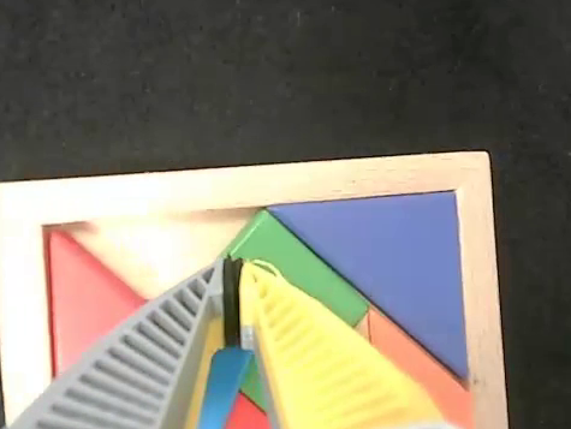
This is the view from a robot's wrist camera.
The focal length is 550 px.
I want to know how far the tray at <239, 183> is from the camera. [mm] 134
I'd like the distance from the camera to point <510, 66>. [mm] 151
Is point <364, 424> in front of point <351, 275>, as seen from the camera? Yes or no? Yes
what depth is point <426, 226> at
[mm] 143
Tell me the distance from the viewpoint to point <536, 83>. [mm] 153
